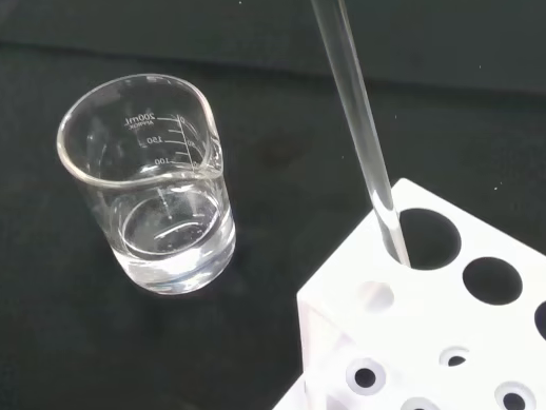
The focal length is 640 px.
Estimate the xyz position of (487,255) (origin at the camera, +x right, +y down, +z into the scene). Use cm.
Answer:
(8.2, 1.9, 24.4)

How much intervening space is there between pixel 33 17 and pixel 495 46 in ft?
1.111

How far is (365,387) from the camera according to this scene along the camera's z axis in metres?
0.302

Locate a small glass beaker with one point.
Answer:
(158, 194)

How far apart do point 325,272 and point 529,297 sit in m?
0.074

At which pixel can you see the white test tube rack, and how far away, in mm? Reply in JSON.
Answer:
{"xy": [459, 336], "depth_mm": 225}

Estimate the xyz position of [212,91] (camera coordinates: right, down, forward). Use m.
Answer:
(-0.041, -0.077, 0.434)

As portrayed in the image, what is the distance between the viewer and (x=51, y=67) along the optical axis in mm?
457

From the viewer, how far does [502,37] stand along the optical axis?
0.446 m

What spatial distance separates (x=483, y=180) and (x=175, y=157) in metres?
0.178

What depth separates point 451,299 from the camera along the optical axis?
0.233 metres

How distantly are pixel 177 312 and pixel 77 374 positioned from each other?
56 millimetres

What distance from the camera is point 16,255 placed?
36.6cm

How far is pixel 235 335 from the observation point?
32.7 cm

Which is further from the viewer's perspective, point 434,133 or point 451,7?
point 451,7

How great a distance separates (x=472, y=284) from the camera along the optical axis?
0.794 ft

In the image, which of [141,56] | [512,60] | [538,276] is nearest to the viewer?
[538,276]

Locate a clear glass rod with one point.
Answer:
(353, 103)

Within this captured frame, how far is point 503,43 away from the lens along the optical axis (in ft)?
1.449

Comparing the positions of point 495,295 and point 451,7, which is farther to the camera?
point 451,7
